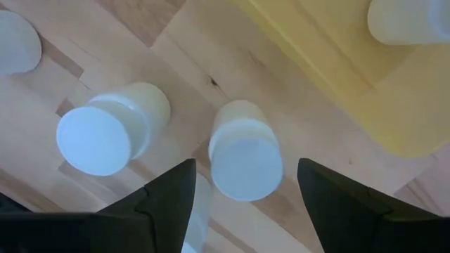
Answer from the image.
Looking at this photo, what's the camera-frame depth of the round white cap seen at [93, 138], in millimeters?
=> About 105 mm
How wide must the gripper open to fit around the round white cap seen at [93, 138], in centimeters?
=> About 3.5 cm
